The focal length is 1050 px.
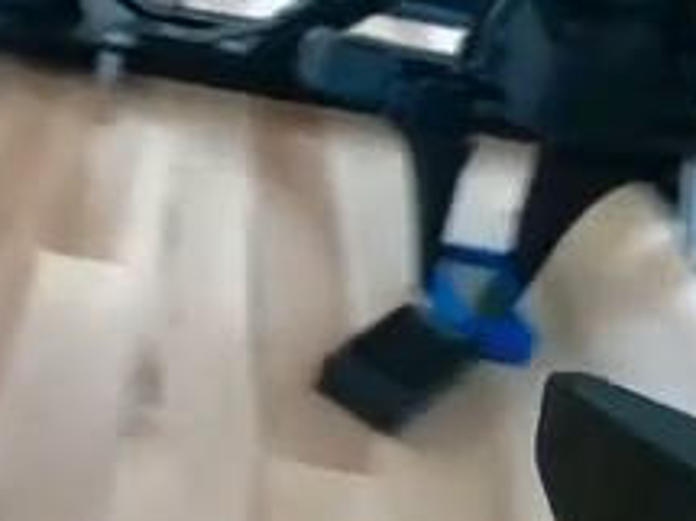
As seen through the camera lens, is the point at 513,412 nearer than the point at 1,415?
No

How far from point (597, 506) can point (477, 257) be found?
14.00 inches

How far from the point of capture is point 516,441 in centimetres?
40.5

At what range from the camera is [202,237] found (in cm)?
46.9

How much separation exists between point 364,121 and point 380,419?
0.911 feet

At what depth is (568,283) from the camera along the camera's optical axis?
517mm

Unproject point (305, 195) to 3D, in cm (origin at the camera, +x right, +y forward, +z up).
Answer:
(-2.3, 52.7, 3.2)

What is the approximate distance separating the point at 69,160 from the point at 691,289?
0.994 feet

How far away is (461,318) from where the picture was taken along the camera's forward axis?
440 mm

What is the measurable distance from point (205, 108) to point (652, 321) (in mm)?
253

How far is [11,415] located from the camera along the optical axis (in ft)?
1.118

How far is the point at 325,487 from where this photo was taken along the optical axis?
35.5 cm

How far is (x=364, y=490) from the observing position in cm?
35.9

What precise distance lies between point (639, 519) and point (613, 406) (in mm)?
10

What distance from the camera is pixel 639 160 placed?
1.413 feet

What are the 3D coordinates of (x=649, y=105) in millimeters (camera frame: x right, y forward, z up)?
(98, 382, 53)

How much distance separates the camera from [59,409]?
34.9 centimetres

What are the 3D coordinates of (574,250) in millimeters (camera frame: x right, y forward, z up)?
(106, 545, 5)

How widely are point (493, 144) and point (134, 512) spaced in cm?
37.8
